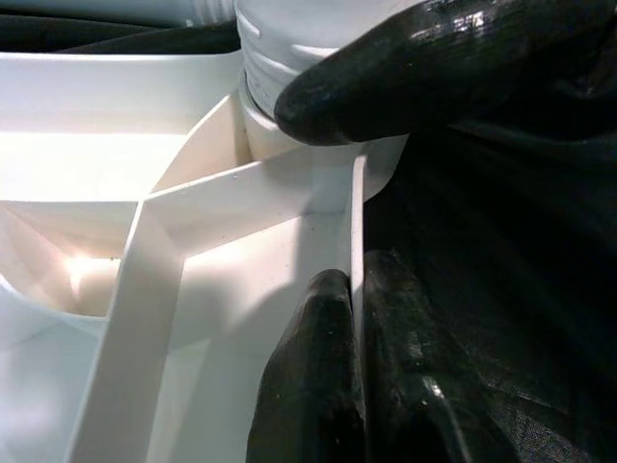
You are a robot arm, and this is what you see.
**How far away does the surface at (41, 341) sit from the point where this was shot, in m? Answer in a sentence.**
The distance from the camera to the surface at (41, 341) is 0.139 m.

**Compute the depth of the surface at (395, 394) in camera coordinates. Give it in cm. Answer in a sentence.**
The surface at (395, 394) is at a depth of 5.7 cm.

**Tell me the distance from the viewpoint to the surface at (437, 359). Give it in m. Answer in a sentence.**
The surface at (437, 359) sits 0.057 m from the camera.

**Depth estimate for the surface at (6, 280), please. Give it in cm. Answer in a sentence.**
The camera is separated from the surface at (6, 280) by 12.7 cm.

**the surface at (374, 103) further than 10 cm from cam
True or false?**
False.

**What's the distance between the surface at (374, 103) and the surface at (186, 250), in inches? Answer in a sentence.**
The surface at (186, 250) lies at a distance from the surface at (374, 103) of about 3.8 in.

